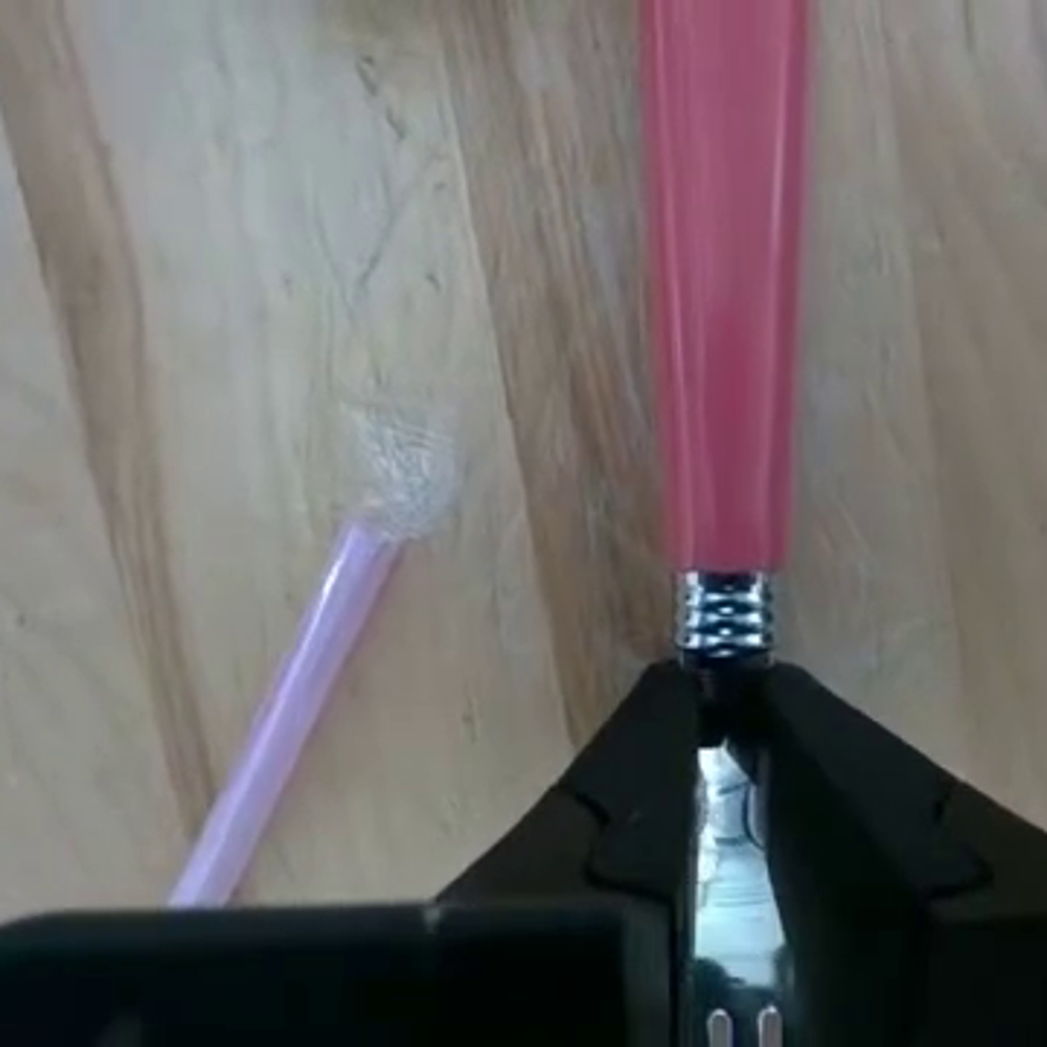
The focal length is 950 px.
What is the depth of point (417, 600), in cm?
8.4
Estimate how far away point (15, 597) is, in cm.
8.4
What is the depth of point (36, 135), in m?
0.08
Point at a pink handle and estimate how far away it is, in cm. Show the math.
Location: (728, 484)
Opposite edges: (652, 286), (795, 286)
Size in the image = 795 - 652 = 143 px
True size ~ 1.2 cm
Distance = focal length * true size / size in the image = 950 * 1.2 / 143 = 8.0 cm
